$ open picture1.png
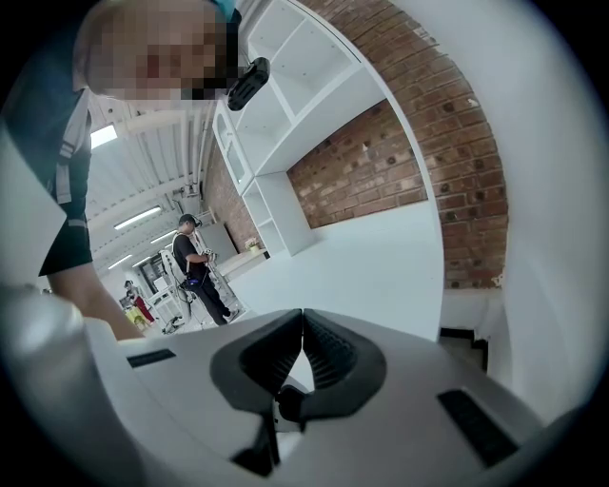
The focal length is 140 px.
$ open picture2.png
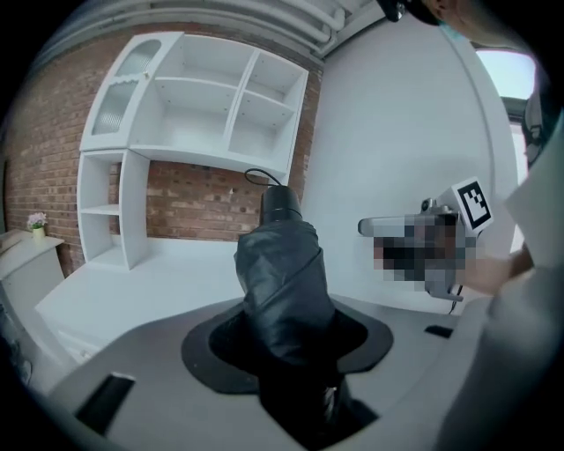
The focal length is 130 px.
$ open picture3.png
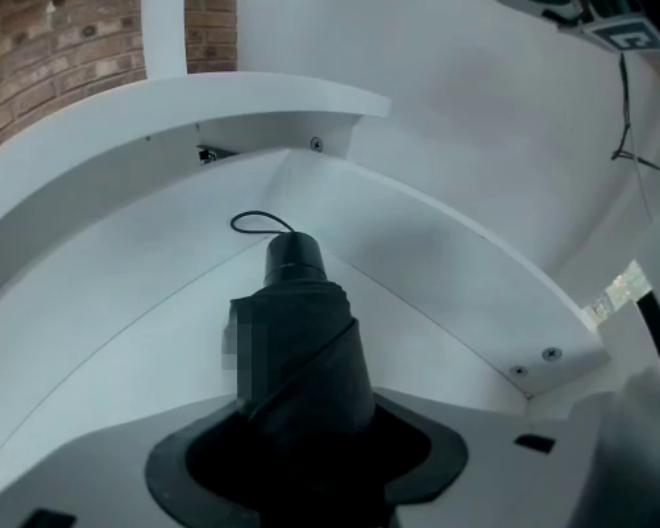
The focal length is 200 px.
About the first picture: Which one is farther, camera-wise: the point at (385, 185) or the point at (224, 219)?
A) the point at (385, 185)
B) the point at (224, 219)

B)

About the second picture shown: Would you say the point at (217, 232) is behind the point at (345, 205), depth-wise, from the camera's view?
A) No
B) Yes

B)

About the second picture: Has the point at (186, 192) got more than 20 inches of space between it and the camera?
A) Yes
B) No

A)

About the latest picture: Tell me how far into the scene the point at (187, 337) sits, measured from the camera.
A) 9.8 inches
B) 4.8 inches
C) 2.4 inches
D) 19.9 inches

A)

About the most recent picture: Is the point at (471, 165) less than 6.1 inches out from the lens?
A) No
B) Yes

A)

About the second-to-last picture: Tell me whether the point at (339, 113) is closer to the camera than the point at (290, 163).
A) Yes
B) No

B)

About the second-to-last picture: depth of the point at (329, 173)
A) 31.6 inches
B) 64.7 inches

A)

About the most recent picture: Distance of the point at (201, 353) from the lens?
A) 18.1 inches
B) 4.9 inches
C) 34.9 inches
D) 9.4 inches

D)

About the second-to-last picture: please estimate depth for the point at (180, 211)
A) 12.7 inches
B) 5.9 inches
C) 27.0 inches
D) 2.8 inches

C)

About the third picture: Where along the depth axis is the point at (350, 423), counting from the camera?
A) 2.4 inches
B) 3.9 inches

A)

